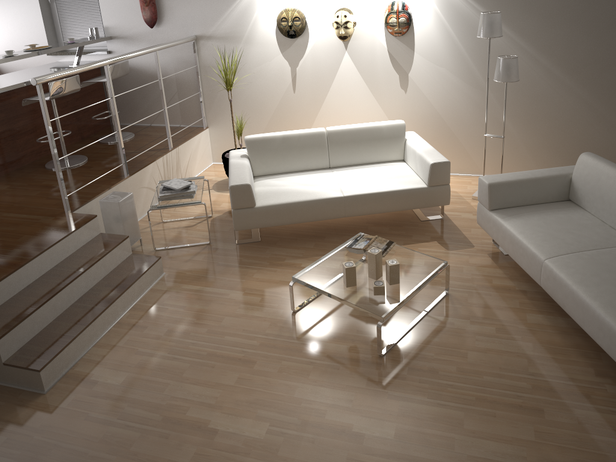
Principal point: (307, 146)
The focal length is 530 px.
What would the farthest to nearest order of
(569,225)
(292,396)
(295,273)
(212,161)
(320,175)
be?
1. (212,161)
2. (320,175)
3. (295,273)
4. (569,225)
5. (292,396)

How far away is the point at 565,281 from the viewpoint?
2.91 meters

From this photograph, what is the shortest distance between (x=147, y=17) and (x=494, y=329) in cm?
466

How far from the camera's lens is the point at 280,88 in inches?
224

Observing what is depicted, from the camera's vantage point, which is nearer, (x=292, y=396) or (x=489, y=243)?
(x=292, y=396)

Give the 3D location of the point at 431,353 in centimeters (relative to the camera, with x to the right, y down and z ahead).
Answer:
(69, 116, 297)

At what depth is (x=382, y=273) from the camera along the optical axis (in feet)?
10.9

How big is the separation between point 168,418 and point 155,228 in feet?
7.39

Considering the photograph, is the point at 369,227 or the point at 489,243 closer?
the point at 489,243

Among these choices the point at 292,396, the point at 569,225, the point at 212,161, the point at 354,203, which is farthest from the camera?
the point at 212,161

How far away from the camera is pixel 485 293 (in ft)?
11.4

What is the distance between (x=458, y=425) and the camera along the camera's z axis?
2497 mm

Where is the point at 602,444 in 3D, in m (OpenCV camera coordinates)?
(1.31, 1.33, 2.35)

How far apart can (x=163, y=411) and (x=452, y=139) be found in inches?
146

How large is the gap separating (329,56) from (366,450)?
3.80m

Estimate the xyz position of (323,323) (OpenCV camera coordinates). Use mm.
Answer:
(96, 1100, 3282)

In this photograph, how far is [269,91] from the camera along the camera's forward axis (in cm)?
574

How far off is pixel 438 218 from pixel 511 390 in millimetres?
1942

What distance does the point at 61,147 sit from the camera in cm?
513

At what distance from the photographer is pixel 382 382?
2785 mm

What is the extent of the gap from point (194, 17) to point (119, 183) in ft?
6.88

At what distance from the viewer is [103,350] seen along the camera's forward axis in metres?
3.17

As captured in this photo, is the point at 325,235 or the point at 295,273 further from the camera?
the point at 325,235
